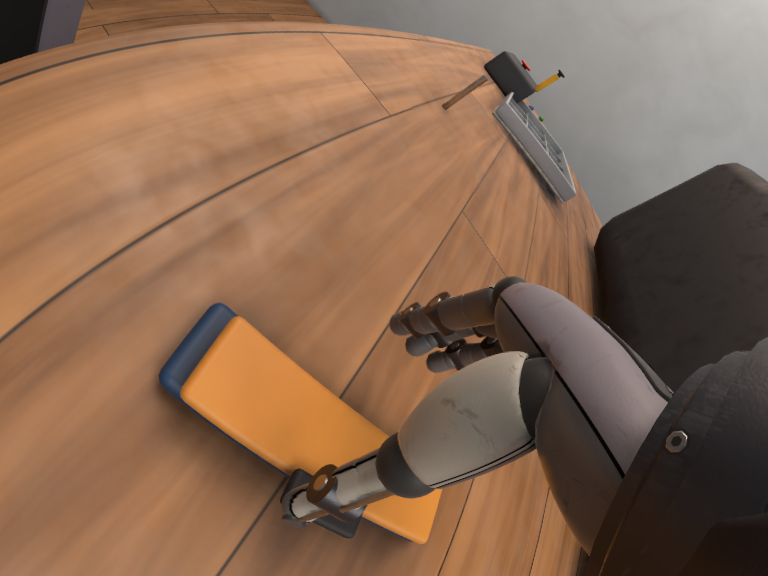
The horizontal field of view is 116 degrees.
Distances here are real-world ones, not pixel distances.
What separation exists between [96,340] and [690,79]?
2489 mm

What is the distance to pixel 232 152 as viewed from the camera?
211 mm

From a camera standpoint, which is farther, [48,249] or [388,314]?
[388,314]

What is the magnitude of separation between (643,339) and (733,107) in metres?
2.066

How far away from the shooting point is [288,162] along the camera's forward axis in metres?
0.243

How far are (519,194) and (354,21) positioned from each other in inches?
83.00

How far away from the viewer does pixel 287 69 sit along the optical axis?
0.928 feet

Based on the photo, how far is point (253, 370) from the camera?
0.481ft

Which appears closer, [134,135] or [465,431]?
[465,431]

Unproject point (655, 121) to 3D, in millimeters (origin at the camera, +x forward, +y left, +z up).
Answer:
(1611, -1530, 938)

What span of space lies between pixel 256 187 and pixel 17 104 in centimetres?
15.6

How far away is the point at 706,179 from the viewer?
0.683 metres

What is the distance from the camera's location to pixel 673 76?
1421mm

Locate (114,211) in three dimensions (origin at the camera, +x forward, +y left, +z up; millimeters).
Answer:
(146, 128, 36)

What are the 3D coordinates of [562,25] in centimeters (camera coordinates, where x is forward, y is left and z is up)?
(156.1, -97.3, 143.0)

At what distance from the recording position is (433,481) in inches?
3.22

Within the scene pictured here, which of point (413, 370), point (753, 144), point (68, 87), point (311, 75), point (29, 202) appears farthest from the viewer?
point (753, 144)

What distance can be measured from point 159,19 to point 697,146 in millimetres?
2780

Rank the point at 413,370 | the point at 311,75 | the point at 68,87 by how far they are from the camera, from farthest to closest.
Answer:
the point at 311,75 > the point at 413,370 > the point at 68,87

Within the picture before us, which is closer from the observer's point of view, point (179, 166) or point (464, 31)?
point (179, 166)

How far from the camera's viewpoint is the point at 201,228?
7.06 inches

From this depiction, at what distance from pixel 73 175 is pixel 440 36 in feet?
7.540

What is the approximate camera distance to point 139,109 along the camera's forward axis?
0.558 ft
